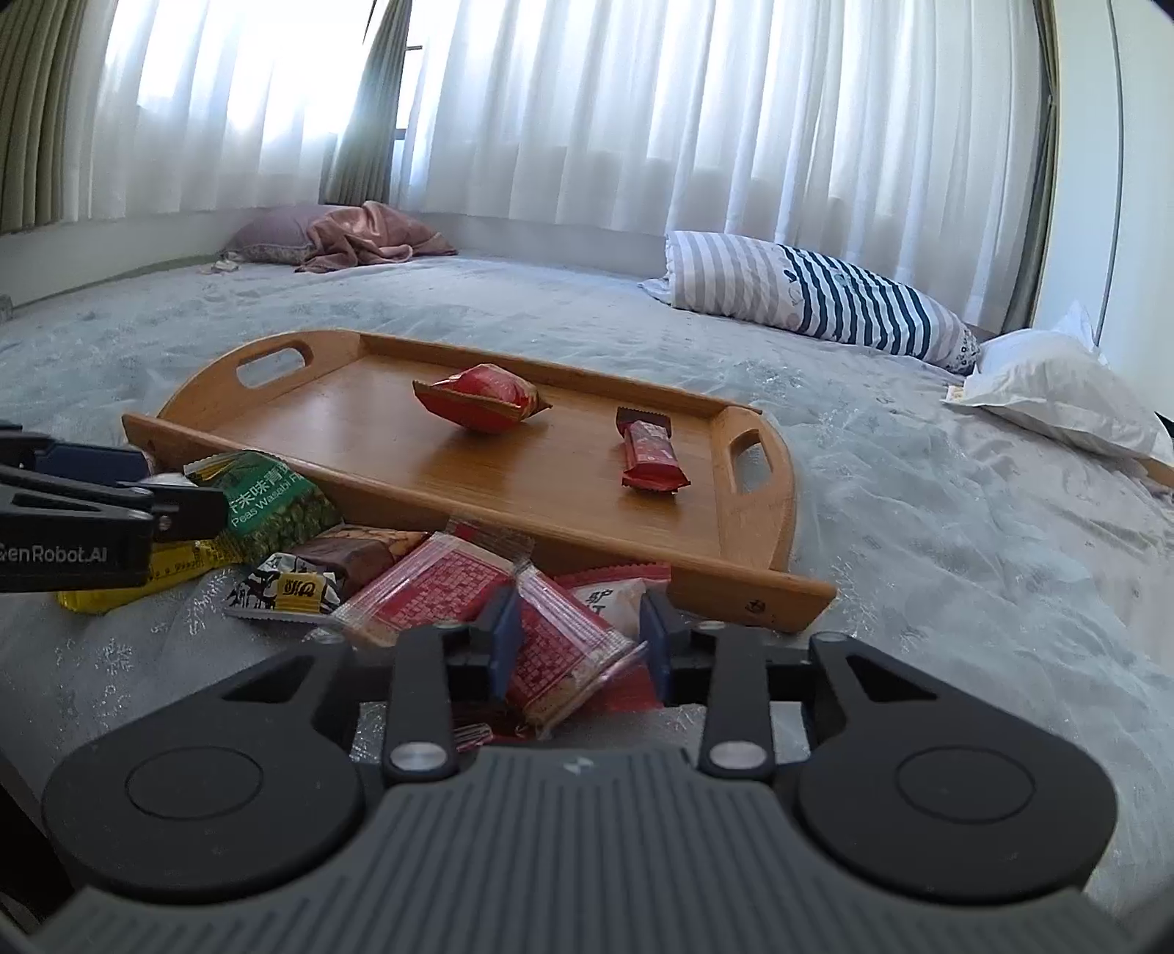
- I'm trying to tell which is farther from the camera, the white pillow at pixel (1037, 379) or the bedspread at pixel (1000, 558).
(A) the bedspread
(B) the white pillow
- B
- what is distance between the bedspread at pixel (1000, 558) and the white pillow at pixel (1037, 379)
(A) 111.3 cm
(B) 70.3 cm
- B
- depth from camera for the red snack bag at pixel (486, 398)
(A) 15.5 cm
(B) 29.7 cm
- B
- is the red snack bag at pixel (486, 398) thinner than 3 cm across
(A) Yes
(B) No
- B
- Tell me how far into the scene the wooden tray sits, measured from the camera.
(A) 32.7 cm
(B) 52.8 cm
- A
